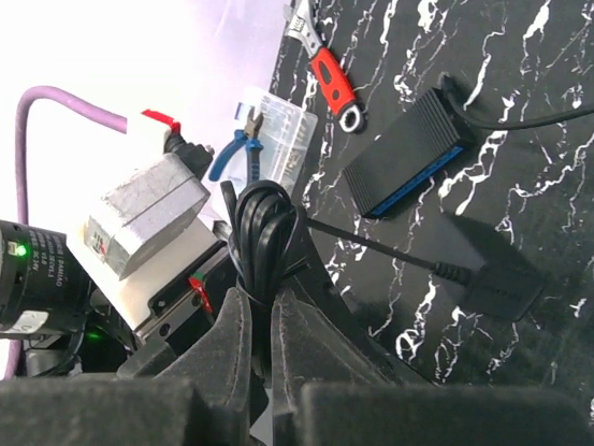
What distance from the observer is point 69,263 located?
233mm

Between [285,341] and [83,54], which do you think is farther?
[83,54]

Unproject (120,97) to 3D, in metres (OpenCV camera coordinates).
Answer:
(-0.242, -0.172, 0.630)

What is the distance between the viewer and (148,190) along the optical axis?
17.9 cm

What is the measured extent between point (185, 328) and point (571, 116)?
33.6 cm

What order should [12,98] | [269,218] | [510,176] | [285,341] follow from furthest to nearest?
[12,98] → [510,176] → [269,218] → [285,341]

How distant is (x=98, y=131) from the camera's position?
62.6cm

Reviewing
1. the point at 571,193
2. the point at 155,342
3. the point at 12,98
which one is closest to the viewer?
the point at 155,342

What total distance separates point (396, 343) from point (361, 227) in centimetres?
13.9

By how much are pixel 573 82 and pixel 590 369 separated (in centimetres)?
23.0

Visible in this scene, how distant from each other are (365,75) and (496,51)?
0.16m

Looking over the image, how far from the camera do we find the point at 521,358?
16.07 inches

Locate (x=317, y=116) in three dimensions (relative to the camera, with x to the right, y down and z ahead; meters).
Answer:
(0.026, -0.142, 0.634)

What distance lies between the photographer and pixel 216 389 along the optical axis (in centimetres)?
7.1

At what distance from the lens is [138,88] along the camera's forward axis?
63.8 centimetres

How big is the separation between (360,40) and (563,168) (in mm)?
296

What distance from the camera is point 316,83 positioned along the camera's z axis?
0.64 metres

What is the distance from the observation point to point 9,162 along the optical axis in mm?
578

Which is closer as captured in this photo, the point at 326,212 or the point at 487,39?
the point at 487,39

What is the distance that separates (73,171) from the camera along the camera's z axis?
2.049 feet

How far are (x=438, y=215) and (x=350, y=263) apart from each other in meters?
0.13

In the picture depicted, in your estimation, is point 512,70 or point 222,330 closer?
point 222,330

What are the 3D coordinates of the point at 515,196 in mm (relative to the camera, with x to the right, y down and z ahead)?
(192, -23, 424)
